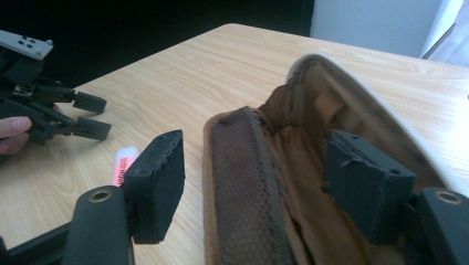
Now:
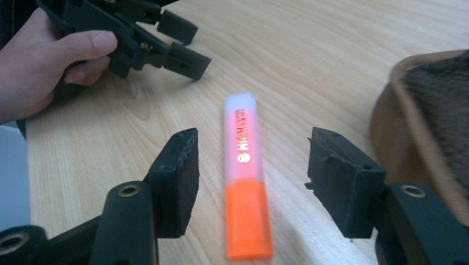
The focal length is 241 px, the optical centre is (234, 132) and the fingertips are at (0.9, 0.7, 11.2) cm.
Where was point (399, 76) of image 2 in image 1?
[209, 127]
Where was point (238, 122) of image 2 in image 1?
[121, 166]
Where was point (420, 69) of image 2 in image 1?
[218, 122]
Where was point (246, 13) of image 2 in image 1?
[148, 85]
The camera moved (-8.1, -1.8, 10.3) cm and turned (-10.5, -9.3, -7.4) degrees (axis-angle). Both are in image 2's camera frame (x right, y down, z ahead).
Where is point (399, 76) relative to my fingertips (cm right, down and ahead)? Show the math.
Match in image 1: (209, 127)
Lens distortion: small
Corrected for the turn = (209, 127) rotated by (10.5, 9.3, 7.4) degrees = (252, 82)
Parallax in x = 252 - 399 = -147 px
Pixels from centre = 252 - 234 = 18 px
Depth = (focal length * move right - pixels from centre * move ahead) / parallax = (241 * (-8.1) - 18 * 10.3) / (-147) = (-1952.1 - 185.4) / (-147) = -2137.5 / (-147) = 14.5 cm
Right of the camera = (x - centre x) * depth / focal length = (399 - 234) * 14.5 / 241 = 9.9 cm
Down from the camera = (y - centre y) * depth / focal length = (76 - 132) * 14.5 / 241 = -3.4 cm
Offset = (right, down, depth) - fingertips = (9.9, -3.4, 14.5) - (0.9, 0.7, 11.2) = (9.0, -4.1, 3.3) cm
If I closed now, would that point be between the fingertips? no
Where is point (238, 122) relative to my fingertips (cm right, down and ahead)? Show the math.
Match in image 1: (121, 166)
Lens distortion: small
Corrected for the turn = (121, 166) rotated by (10.5, 9.3, 7.4) degrees = (166, 109)
Parallax in x = 166 - 238 = -72 px
Pixels from centre = 166 - 234 = -68 px
Depth = (focal length * move right - pixels from centre * move ahead) / parallax = (241 * (-8.1) - (-68) * 10.3) / (-72) = (-1952.1 - (-700.4)) / (-72) = -1251.7 / (-72) = 17.4 cm
Right of the camera = (x - centre x) * depth / focal length = (238 - 234) * 17.4 / 241 = 0.3 cm
Down from the camera = (y - centre y) * depth / focal length = (122 - 132) * 17.4 / 241 = -0.7 cm
Offset = (right, down, depth) - fingertips = (0.3, -0.7, 17.4) - (0.9, 0.7, 11.2) = (-0.6, -1.4, 6.2) cm
If I closed now, would that point be between the fingertips? no
